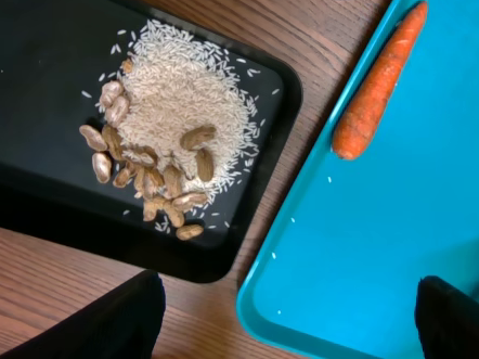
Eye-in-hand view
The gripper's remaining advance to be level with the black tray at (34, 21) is 19.4 centimetres.
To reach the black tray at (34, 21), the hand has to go left.
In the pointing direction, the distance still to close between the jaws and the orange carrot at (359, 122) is 18.4 centimetres.
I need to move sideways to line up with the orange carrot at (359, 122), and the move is 5.2 centimetres to the right.
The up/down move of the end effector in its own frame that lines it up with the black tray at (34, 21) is 5.5 centimetres up.
